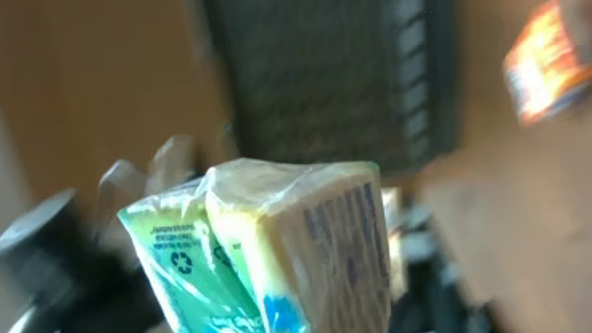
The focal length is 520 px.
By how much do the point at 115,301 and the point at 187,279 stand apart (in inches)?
13.21

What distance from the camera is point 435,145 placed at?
2.141ft

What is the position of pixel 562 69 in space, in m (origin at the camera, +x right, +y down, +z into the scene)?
(0.157, -0.057, 0.297)

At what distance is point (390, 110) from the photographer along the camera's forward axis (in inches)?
24.55

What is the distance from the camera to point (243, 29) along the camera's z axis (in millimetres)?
560

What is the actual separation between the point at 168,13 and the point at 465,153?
523 mm

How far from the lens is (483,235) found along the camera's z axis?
2.026 feet

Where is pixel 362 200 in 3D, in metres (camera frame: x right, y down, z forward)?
(0.011, 0.006, 0.087)

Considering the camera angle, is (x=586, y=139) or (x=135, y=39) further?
(x=135, y=39)

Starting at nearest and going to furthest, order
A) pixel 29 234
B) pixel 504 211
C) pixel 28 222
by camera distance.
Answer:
pixel 29 234, pixel 28 222, pixel 504 211

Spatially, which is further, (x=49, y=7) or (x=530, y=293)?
(x=49, y=7)

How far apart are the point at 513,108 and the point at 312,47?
0.230m

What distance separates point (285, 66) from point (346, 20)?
0.084 meters

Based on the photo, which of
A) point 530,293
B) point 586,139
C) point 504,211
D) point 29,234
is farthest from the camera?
point 504,211

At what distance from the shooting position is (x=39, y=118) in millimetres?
906

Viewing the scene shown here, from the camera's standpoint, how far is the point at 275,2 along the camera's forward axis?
21.76 inches

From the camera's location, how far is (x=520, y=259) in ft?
1.636

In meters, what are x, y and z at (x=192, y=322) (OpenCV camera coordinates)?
(-0.019, 0.029, 0.097)

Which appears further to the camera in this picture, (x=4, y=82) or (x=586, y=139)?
(x=4, y=82)

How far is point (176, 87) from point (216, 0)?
1.225ft

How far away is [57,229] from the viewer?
375 millimetres

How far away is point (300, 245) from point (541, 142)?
390mm

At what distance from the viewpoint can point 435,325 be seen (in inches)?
107.39
